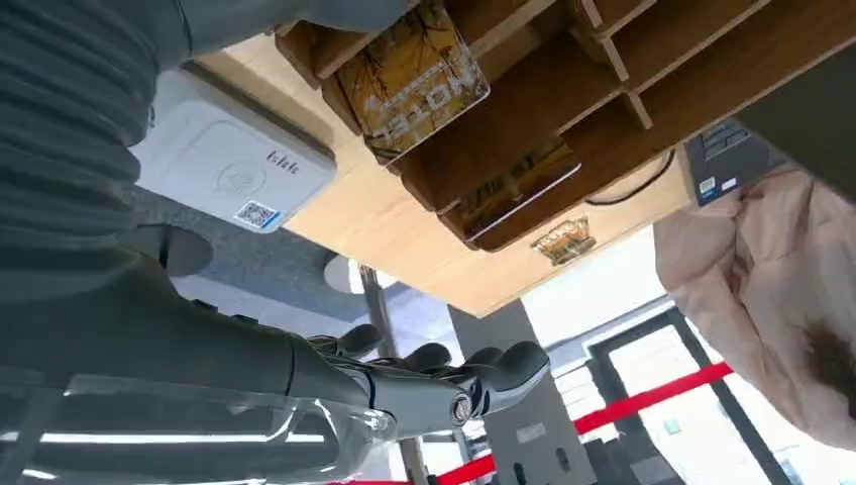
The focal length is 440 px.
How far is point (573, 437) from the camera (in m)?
0.95
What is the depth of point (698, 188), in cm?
48.3
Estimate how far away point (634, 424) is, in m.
2.93
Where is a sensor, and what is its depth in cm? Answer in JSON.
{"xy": [234, 165], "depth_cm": 27.5}
